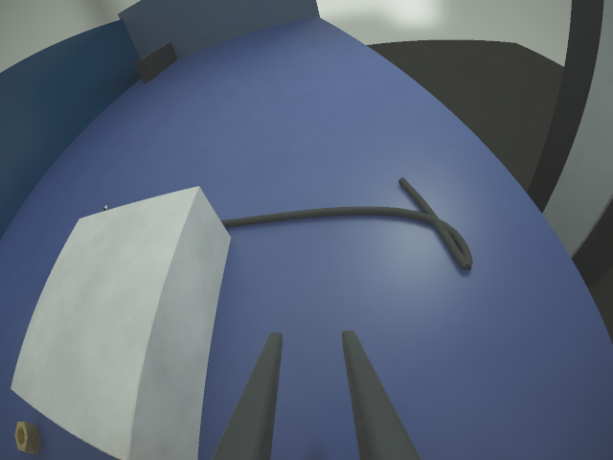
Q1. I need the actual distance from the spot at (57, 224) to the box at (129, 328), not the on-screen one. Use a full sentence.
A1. The segment joining the spot at (57, 224) and the box at (129, 328) has a length of 43.6 centimeters.

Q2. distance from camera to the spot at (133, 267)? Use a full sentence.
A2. Relative to the camera, the spot at (133, 267) sits at a depth of 15.2 centimeters.

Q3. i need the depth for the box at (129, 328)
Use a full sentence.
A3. Looking through the camera, the box at (129, 328) is about 12.3 centimeters away.

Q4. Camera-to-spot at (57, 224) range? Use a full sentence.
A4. The photo places the spot at (57, 224) at a depth of 36.2 centimeters.

